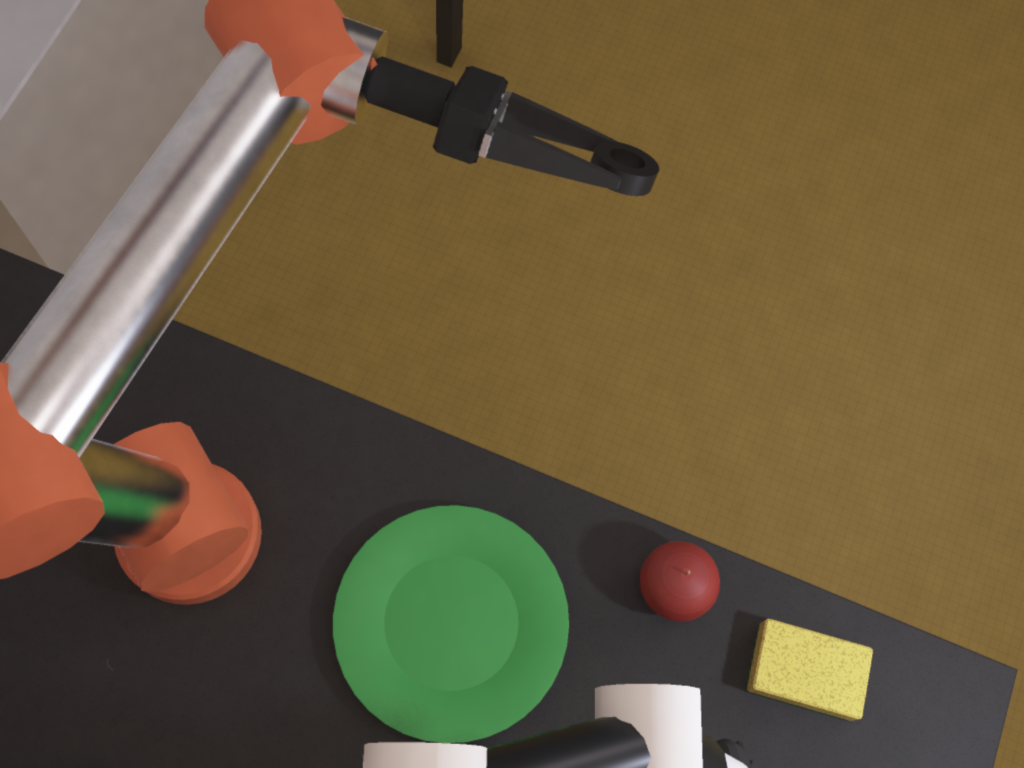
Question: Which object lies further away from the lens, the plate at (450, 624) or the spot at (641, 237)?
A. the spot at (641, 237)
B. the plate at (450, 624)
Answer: A. the spot at (641, 237)

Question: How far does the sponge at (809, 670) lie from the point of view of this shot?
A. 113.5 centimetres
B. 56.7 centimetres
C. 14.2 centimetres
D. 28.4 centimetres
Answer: A. 113.5 centimetres

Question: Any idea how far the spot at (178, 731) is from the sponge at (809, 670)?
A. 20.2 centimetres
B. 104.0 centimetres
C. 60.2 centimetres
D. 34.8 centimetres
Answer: C. 60.2 centimetres

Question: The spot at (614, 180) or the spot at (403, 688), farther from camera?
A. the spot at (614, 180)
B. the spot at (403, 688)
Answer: B. the spot at (403, 688)

